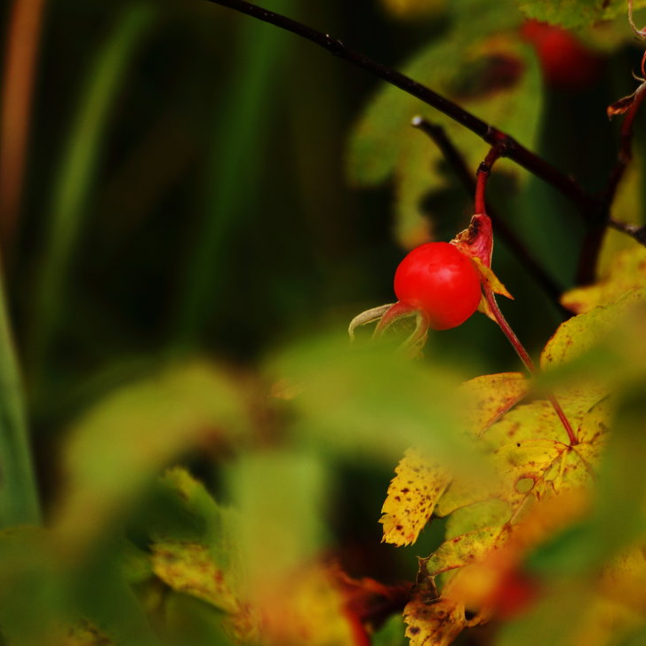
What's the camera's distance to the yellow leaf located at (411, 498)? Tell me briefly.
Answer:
Close to 16.4 cm.
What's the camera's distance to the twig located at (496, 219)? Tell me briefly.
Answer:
Close to 19.6 cm.
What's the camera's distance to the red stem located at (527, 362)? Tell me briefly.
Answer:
Close to 16.1 cm.
